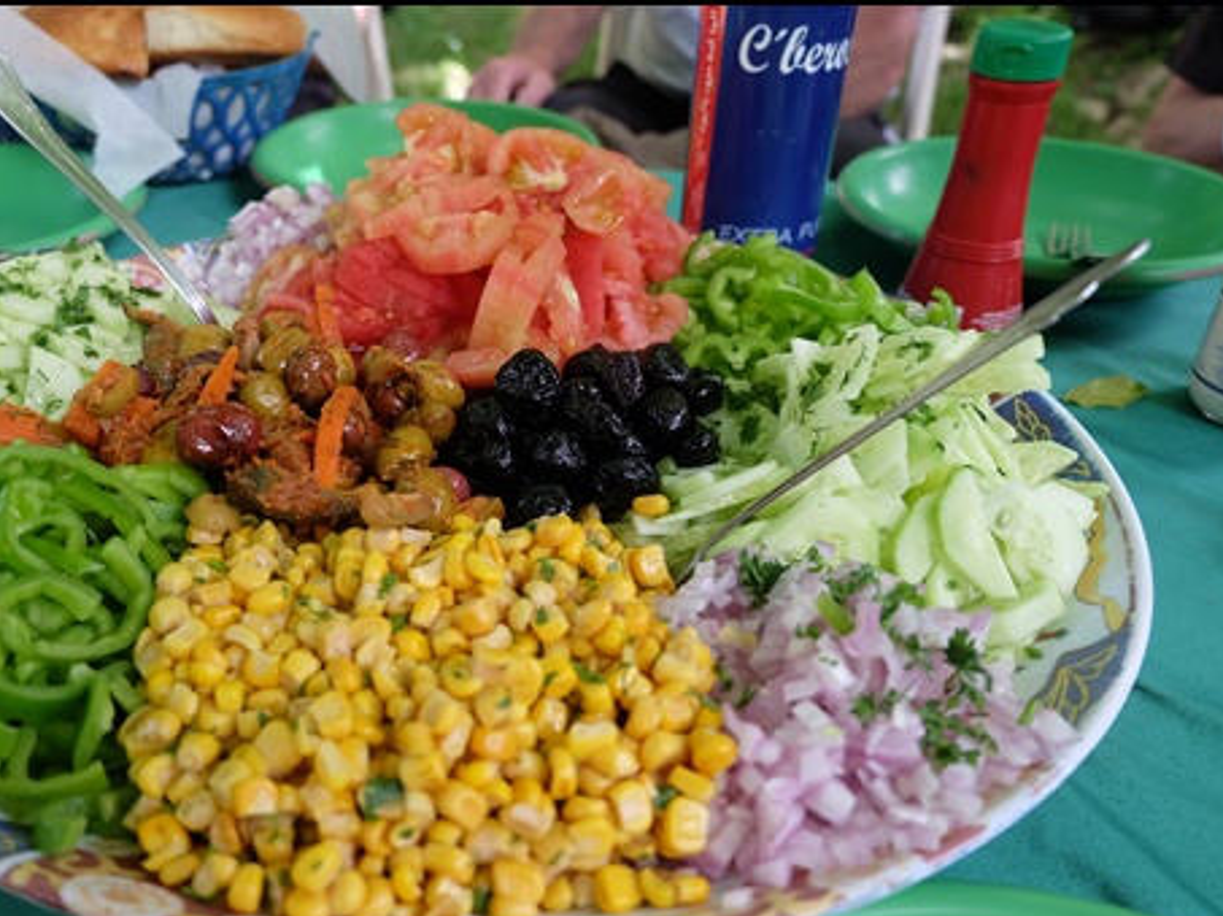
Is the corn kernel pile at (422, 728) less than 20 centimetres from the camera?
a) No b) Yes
a) No
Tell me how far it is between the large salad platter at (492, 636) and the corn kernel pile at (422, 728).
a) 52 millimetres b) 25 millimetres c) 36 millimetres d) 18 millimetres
a) 52 millimetres
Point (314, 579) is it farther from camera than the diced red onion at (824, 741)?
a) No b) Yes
b) Yes
